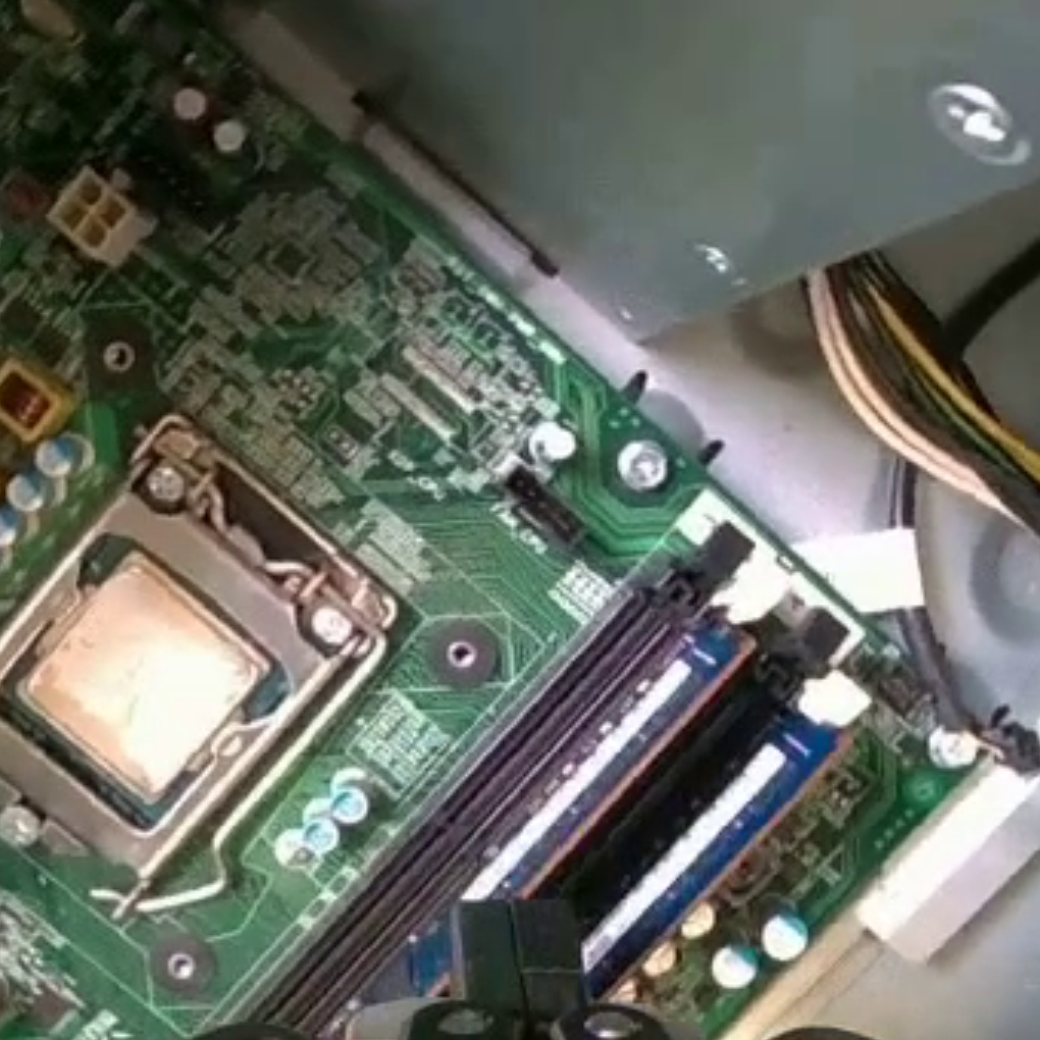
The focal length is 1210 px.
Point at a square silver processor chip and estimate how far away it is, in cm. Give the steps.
Position in the image: (145, 674)
Opposite edges: (71, 618), (213, 739)
Size in the image = sqrt((213 - 71)^2 + (739 - 618)^2) = 187 px
True size ≈ 3.1 cm
Depth = focal length * true size / size in the image = 1210 * 3.1 / 187 = 20.1 cm
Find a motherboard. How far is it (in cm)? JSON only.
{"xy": [56, 576], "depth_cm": 20.0}
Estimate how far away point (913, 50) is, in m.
0.069
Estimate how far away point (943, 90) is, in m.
0.070
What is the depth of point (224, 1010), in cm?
21.6
